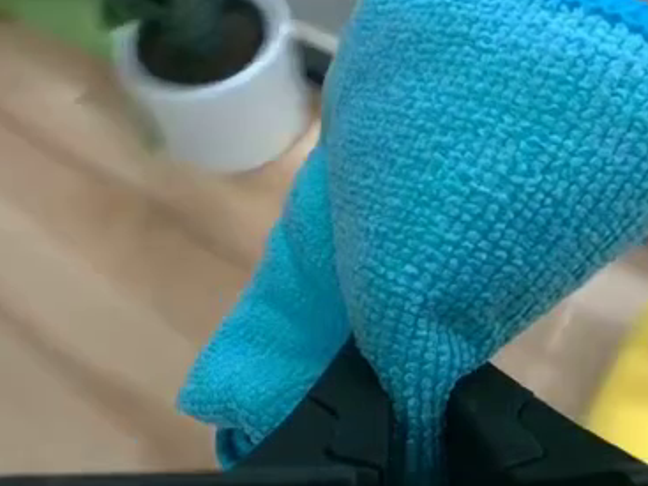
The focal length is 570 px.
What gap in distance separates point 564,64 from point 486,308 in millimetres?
35

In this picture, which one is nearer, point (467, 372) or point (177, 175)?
point (467, 372)

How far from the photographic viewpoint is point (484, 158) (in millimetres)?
79

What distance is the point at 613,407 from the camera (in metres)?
0.220

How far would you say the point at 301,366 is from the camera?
0.109m

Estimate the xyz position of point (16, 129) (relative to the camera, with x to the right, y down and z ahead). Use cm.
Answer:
(-21.4, -7.9, 41.5)

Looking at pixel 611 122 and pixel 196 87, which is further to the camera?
pixel 196 87

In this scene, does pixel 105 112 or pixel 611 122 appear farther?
pixel 105 112

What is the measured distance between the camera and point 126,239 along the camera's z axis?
1.174ft

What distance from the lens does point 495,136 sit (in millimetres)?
79

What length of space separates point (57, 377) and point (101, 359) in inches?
0.99

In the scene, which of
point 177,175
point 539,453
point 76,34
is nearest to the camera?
point 539,453

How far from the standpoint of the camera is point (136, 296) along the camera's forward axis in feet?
1.108

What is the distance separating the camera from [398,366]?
0.264 ft

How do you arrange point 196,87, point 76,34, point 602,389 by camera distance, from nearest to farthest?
point 602,389, point 196,87, point 76,34

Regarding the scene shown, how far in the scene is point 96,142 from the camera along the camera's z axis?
0.400 metres

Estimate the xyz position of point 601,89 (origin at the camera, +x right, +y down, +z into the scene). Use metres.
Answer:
(0.037, -0.021, 0.074)

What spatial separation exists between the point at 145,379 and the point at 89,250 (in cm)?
9.5

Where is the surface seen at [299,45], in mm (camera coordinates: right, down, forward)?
(-16, -132, 387)

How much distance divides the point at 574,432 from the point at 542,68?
1.88 inches

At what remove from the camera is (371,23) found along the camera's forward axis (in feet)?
0.313

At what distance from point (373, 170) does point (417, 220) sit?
0.012 m

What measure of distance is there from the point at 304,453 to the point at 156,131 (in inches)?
13.25
